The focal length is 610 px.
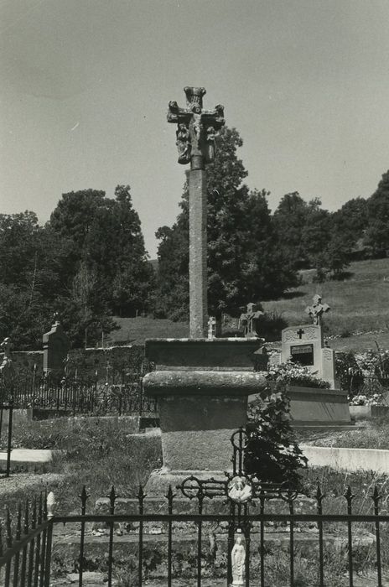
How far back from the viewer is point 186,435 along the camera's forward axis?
17.6ft

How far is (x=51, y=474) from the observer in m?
8.60

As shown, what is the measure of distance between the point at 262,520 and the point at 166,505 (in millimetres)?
1853

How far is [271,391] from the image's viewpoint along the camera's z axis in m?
6.09

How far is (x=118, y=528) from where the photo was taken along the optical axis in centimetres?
457

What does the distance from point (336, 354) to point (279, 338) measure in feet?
70.8

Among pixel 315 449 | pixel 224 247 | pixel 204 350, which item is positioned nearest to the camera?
pixel 204 350

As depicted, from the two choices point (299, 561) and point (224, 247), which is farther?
point (224, 247)

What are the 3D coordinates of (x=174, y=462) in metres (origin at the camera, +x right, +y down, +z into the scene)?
(-0.17, 1.49, 5.37)

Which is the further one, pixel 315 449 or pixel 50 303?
pixel 50 303

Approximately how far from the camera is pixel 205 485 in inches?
197

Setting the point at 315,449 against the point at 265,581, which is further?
the point at 315,449

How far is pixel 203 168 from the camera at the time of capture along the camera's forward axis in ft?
22.6

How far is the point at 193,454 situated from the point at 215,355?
891 mm

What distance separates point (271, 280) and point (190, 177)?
53.4 meters

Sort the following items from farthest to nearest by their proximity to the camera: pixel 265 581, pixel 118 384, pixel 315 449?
pixel 118 384, pixel 315 449, pixel 265 581

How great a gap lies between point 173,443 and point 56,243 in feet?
147

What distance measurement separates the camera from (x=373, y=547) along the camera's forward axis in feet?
14.2

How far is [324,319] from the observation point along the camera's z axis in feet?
154

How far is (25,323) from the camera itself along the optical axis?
38.4 metres

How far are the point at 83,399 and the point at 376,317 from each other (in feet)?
114

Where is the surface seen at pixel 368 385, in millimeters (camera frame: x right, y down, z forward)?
(5610, 2960, 19609)

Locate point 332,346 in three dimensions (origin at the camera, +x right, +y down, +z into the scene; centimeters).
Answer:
(822, 317, 3625)
